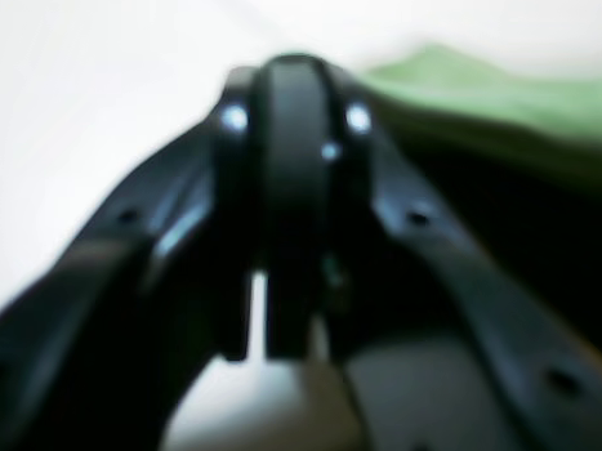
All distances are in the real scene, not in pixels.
How far apart, point to point, are point column 393, row 222 and point column 458, row 442? Use a full sentence.
=> Point column 393, row 222 and point column 458, row 442 are 27 mm apart.
How far is point column 172, row 32 to point column 47, row 313? Use a full sentence.
=> The distance separating point column 172, row 32 and point column 47, row 313 is roughly 395 mm.
Depth reading at point column 562, row 27? Use a full sentence.
=> In this image, the depth of point column 562, row 27 is roughly 542 mm.
Distance from camera: which is greater, point column 458, row 442 or point column 172, row 32? Use a full sentence.
=> Checking point column 458, row 442 against point column 172, row 32, the farther from the camera turns out to be point column 172, row 32.
Find the distance between point column 446, row 340 and the camera. Use a full sentence.
=> The distance from the camera to point column 446, row 340 is 77 mm.
